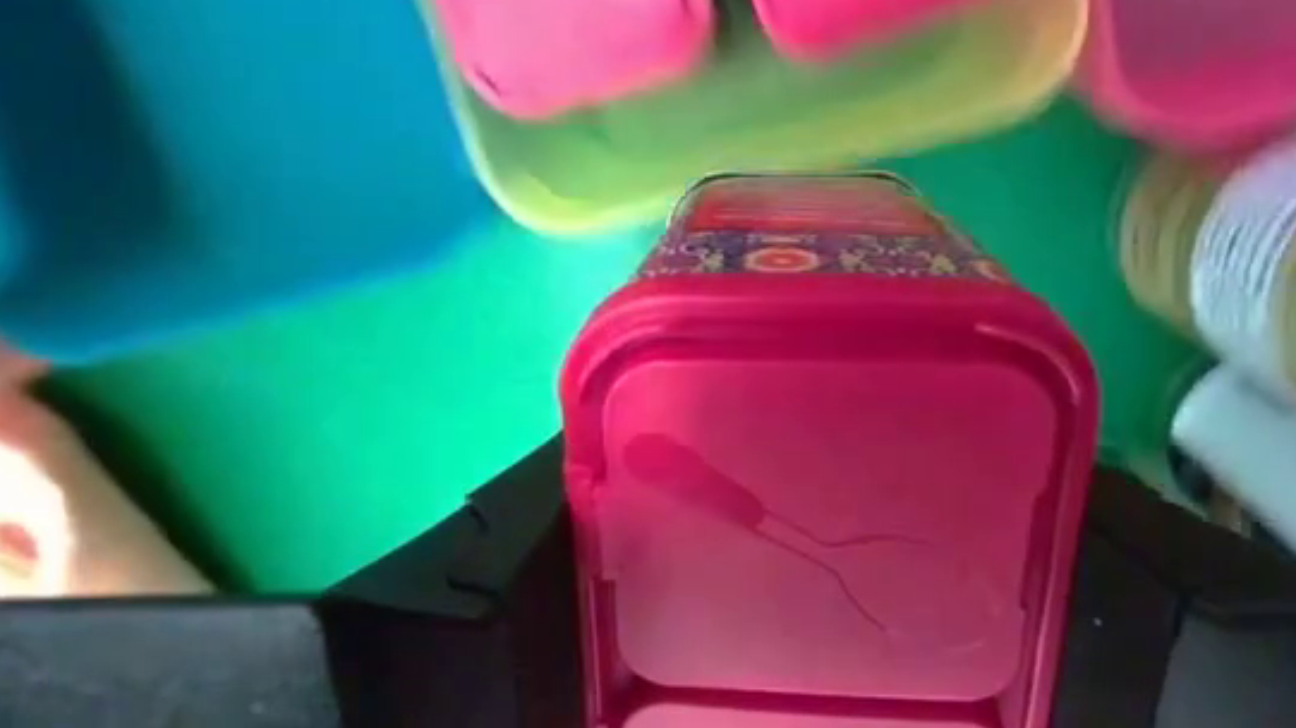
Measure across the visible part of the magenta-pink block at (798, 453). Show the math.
True span ~ 4.5 cm
Opposite edges: (564, 453), (1093, 453)
Span in the image = 1093 - 564 = 529 px
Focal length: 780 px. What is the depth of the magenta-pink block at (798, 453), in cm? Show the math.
Depth = focal length * true span / span in the image = 780 * 4.5 / 529 = 6.6 cm
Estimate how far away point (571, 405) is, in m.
0.07
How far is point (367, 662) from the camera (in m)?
0.04
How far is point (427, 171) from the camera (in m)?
0.23
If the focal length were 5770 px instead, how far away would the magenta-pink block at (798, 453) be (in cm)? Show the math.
Depth = focal length * true span / span in the image = 5770 * 4.5 / 529 = 49.1 cm
